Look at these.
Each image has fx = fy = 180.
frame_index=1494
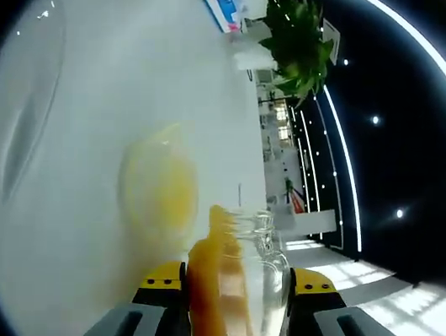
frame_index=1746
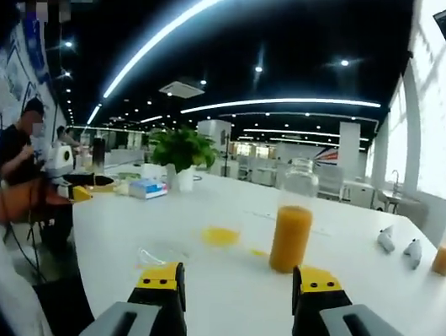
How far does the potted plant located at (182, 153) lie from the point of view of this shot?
The camera is 795mm from the potted plant located at (182, 153).
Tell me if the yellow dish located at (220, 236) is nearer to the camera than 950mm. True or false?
True
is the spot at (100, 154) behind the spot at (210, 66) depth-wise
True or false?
False
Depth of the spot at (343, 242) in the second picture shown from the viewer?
381mm.
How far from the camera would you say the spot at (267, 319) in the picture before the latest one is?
The depth is 69mm.
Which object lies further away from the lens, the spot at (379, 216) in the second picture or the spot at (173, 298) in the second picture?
Farther: the spot at (379, 216) in the second picture
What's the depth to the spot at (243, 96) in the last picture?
4541mm from the camera.
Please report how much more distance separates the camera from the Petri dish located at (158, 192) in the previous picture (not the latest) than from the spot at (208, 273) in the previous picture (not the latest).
Roughly 44mm farther from the camera.
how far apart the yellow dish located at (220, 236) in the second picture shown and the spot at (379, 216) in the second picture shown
About 846mm apart.
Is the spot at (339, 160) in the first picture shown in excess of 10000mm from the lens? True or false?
False
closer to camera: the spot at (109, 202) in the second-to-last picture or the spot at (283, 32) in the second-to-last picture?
the spot at (109, 202) in the second-to-last picture
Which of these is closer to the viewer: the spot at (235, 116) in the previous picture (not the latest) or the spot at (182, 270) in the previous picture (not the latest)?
I'd say the spot at (182, 270) in the previous picture (not the latest).
